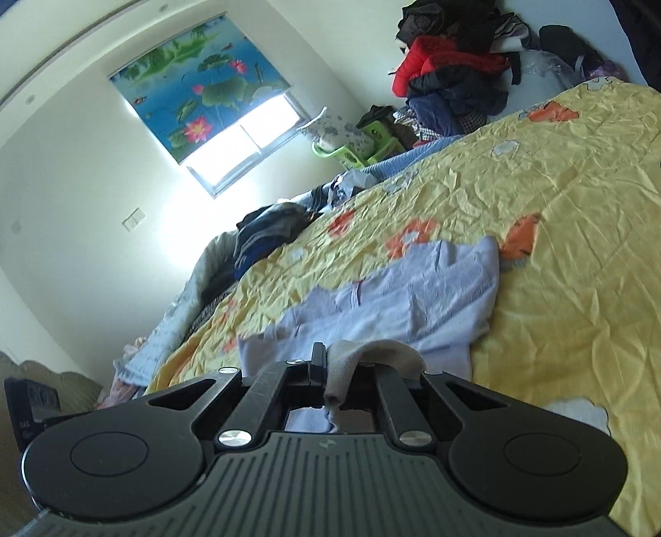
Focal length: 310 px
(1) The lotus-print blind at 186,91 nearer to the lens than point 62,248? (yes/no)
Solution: No
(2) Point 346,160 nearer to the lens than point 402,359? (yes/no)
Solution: No
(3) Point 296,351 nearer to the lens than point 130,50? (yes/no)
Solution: Yes
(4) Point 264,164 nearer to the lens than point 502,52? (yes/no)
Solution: No
